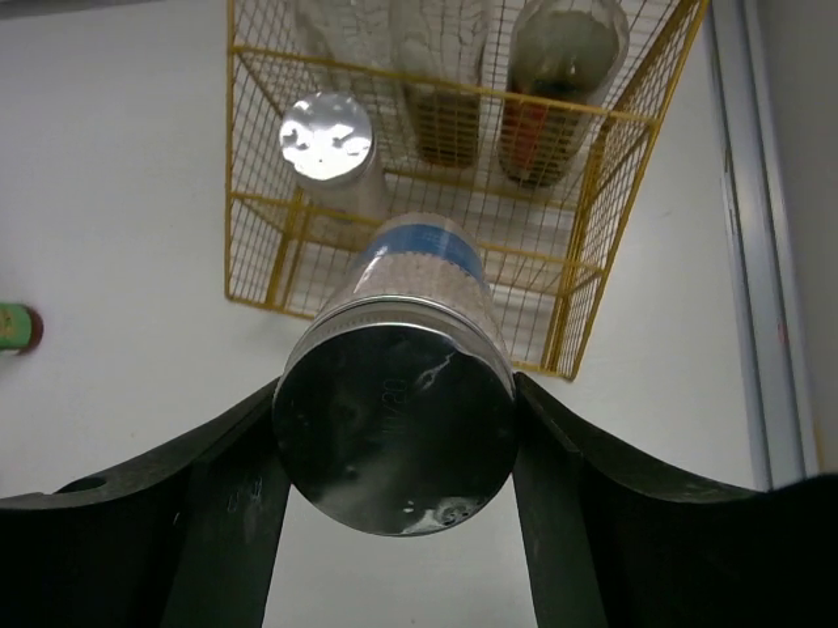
**Test: the shaker lid at [327, 127] width greater than 7 centimetres?**
no

**Depth reading at the basket? Round it.**
approx. 48 centimetres

